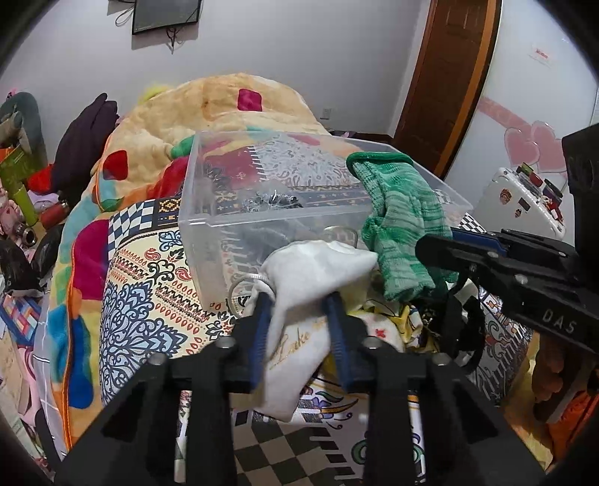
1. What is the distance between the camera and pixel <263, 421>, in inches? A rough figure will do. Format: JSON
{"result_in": 4}
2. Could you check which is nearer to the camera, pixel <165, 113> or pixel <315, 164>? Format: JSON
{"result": "pixel <315, 164>"}
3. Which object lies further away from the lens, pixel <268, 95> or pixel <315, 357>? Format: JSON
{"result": "pixel <268, 95>"}
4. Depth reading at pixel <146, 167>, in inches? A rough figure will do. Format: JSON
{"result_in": 19}
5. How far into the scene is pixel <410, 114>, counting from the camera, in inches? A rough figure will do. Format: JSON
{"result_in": 72}
